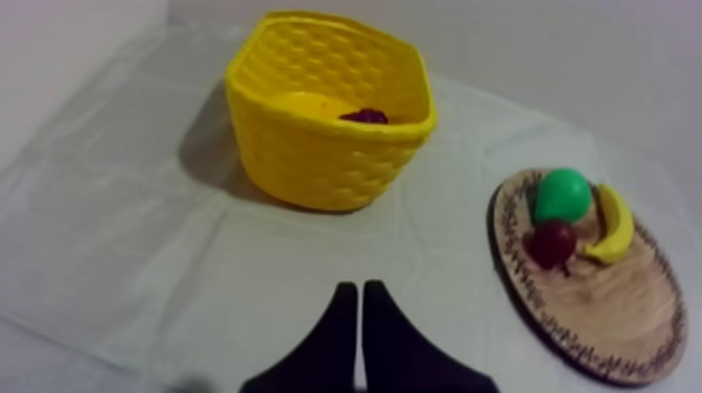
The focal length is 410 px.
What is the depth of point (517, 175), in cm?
49.4
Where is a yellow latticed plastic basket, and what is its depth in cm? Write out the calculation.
Location: (313, 157)
Opposite edges: (226, 72), (417, 151)
Apparent size = √((417 - 226)² + (151 - 72)²) = 207 px
Physical size ≈ 17.9 cm
Depth = focal length × physical size / apparent size = 410 × 17.9 / 207 = 35.5 cm
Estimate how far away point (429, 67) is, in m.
0.667
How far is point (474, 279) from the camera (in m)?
0.373
